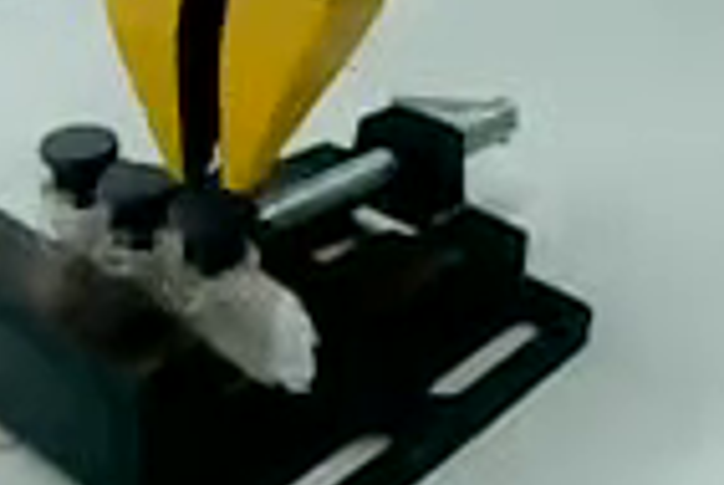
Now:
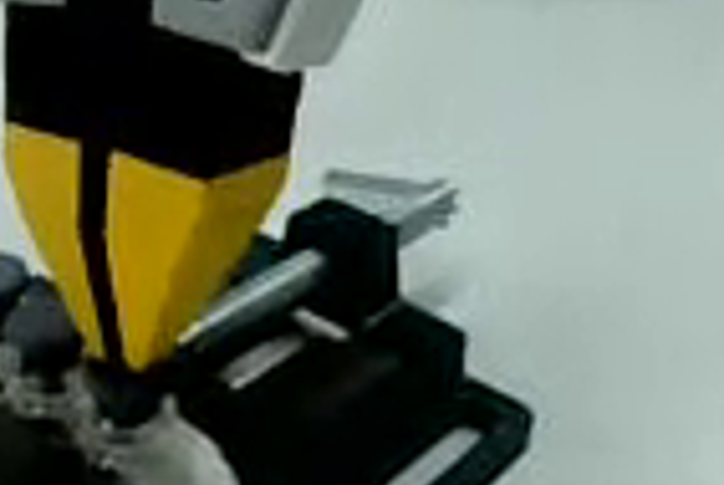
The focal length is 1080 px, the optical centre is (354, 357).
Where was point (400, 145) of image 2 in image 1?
[458, 75]
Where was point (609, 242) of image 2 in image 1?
[661, 175]
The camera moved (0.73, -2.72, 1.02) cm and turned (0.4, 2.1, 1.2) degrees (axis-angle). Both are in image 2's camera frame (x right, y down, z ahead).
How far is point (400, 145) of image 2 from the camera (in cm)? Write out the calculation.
Same point in image 1: (458, 75)
Lens distortion: too large to triangulate
Estimated depth ≈ 46.2 cm
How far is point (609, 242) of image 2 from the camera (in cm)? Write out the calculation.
Same point in image 1: (661, 175)
Lens distortion: too large to triangulate
Estimated depth ≈ 40.9 cm
